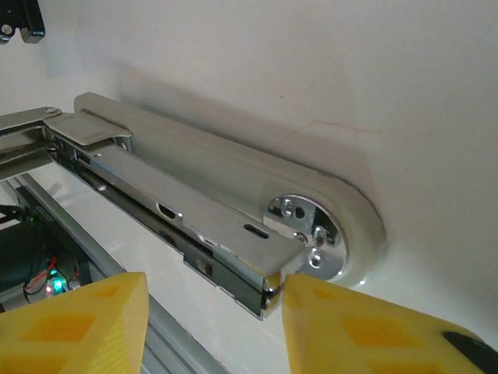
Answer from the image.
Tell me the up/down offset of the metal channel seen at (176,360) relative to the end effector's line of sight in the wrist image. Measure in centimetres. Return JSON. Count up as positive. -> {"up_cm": -15.6}
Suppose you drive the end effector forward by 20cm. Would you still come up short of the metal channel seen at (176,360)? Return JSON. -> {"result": false}
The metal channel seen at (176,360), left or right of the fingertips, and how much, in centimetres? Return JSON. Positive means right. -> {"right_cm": -2.5}
